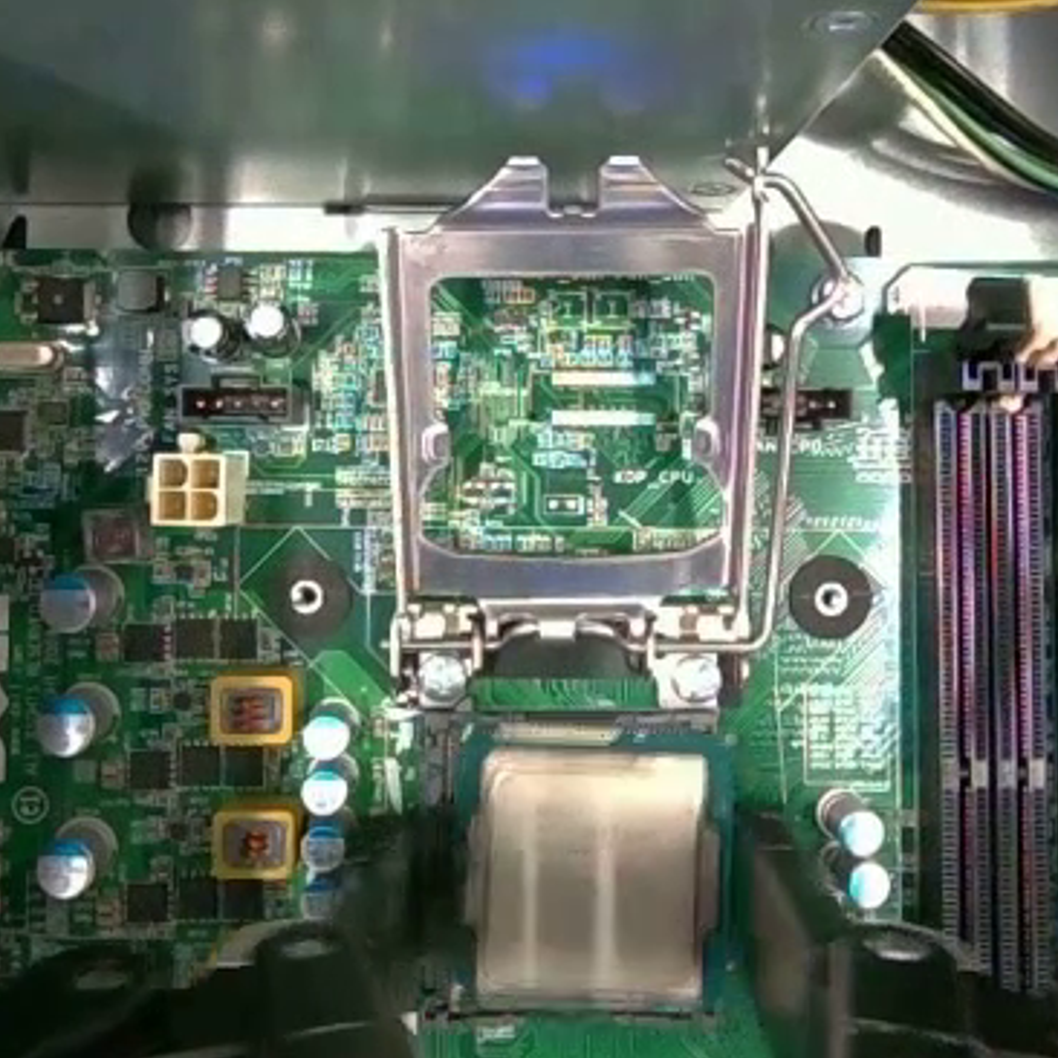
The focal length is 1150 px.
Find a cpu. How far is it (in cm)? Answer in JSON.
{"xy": [594, 851], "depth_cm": 15.3}
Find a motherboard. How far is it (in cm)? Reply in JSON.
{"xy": [30, 562], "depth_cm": 16.3}
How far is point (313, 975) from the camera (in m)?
0.100
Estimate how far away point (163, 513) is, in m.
0.154
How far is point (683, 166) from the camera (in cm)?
15.1
